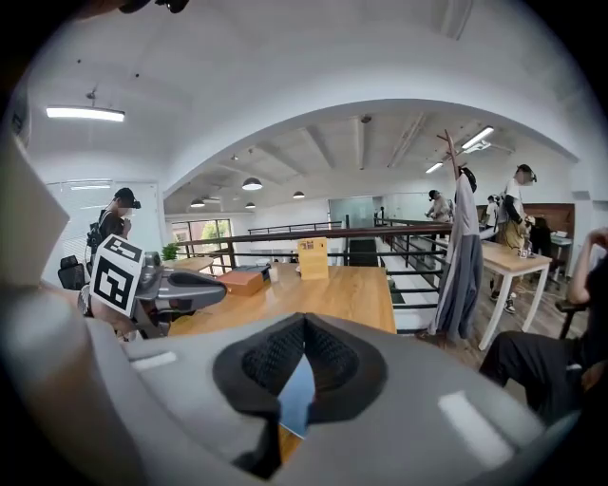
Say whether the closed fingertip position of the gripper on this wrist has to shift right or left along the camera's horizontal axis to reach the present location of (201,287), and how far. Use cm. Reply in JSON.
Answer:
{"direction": "left", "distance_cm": 14.9}

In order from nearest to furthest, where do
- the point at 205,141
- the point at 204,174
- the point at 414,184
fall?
the point at 205,141
the point at 204,174
the point at 414,184

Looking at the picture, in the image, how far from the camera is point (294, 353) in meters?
0.089

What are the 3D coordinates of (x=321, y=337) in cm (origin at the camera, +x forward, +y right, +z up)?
(8.1, 1.0, -6.3)

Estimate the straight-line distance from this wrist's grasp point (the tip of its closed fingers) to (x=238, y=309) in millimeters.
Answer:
569

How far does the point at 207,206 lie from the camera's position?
5430 mm

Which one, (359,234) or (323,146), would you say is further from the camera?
(323,146)

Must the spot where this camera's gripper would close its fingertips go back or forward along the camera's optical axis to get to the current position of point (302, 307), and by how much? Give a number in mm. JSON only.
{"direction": "forward", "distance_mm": 439}

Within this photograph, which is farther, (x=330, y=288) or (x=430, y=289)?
(x=430, y=289)

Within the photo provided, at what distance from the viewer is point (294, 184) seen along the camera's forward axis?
6.453 m

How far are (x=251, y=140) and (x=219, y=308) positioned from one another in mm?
1795

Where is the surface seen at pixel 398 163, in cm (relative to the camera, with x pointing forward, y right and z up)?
(468.7, 371.5, 307.3)

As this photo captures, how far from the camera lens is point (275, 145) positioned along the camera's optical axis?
13.086 feet

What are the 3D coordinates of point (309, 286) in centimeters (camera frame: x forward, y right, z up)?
(73.1, 2.0, -24.1)

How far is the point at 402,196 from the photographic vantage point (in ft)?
17.410

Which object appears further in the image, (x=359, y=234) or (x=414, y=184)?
(x=414, y=184)

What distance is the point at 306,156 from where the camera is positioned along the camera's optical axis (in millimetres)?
4810

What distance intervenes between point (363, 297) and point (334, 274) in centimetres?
29.1

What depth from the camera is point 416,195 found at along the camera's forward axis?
198.74 inches

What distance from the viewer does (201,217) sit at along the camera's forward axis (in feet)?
17.505

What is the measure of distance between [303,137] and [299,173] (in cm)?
210.8

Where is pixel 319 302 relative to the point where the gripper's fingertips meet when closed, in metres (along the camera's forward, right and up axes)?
(0.464, 0.067, -0.207)

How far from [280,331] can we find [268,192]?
7544mm

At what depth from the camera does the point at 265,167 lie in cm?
504.3

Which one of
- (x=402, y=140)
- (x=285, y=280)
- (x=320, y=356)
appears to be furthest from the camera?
(x=402, y=140)

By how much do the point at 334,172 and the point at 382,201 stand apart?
2.576 m

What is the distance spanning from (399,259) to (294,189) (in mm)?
5301
